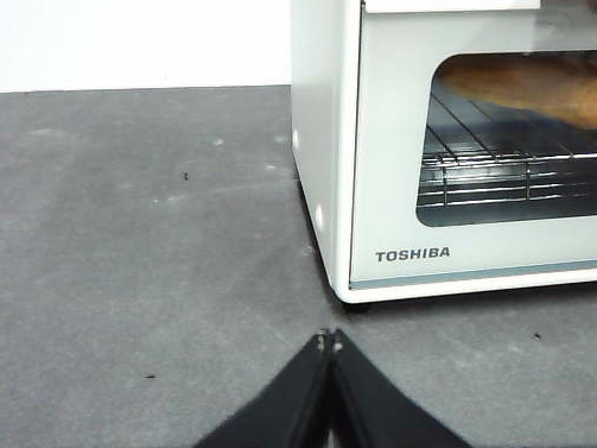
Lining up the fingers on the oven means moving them 12.3cm right and 3.4cm up.
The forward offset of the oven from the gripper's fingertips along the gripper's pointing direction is 21.8cm.
